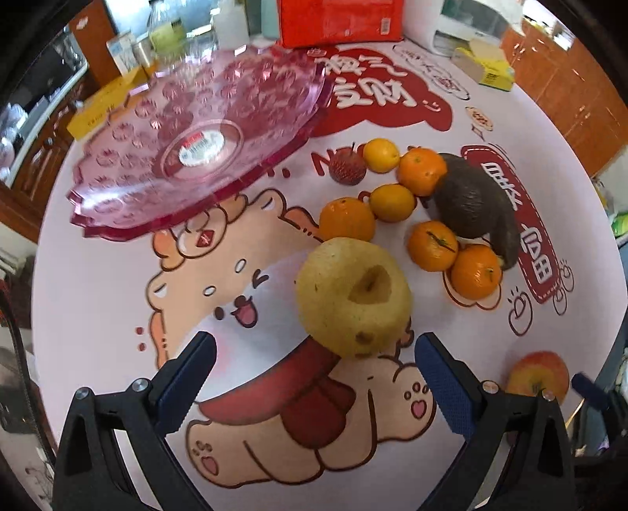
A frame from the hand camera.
What's the as-the-crow-flies distance from the surface at (362,427) to the small red lychee at (347,168)? Write numbers in words.
twenty centimetres
What's the as-the-crow-flies distance from the surface at (329,277) to the dark banana at (508,239)? Write numbers in words.
eighteen centimetres
What's the as-the-crow-flies distance from the dark avocado at (466,204) to the yellow pear at (353,297)? Write numbers in words.
eleven centimetres
What's the as-the-crow-flies distance from the surface at (292,147) to the surface at (449,183)? Write numbers in words.
eleven centimetres
What's the as-the-crow-flies distance from the surface at (330,87) to the surface at (186,379)? Write numbers in words.
twenty-one centimetres
Is the separation between the dark avocado at (466,204) and the camera under 6 centimetres?
no
